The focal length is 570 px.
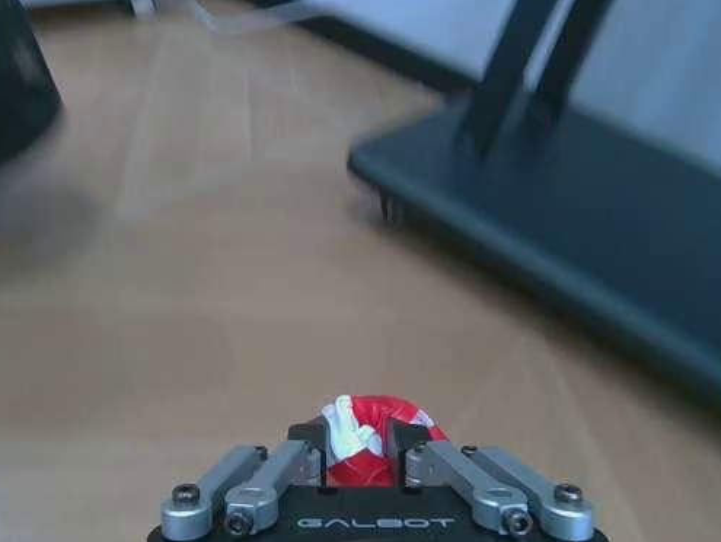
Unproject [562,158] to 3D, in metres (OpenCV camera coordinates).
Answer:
(0.245, -0.136, 0.714)

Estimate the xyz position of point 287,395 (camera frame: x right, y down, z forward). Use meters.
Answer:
(-0.059, 0.101, 0.455)

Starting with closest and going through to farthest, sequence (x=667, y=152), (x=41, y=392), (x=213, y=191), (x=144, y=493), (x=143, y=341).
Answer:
(x=144, y=493)
(x=41, y=392)
(x=143, y=341)
(x=213, y=191)
(x=667, y=152)

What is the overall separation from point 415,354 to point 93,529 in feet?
0.979

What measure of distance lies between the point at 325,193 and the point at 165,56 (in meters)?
0.412

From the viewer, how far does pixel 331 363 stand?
1.617ft

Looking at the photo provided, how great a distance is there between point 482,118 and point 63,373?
1.627 feet

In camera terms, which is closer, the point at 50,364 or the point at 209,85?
the point at 50,364

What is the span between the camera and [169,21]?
101.4 cm

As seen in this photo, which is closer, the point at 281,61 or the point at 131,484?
the point at 131,484

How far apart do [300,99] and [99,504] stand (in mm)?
683

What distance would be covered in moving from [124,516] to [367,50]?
0.913 meters

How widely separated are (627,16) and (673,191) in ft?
0.893

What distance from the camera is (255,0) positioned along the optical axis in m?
1.151

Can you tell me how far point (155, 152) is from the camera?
686mm

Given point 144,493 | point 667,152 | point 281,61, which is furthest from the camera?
point 281,61

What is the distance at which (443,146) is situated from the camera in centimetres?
66.2

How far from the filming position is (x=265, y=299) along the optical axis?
21.04 inches

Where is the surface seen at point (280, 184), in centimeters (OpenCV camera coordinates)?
(-9.8, -10.4, 69.4)

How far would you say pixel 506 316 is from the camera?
59.5 centimetres

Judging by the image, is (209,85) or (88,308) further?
(209,85)

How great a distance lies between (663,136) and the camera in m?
0.850

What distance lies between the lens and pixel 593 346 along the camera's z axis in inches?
23.24
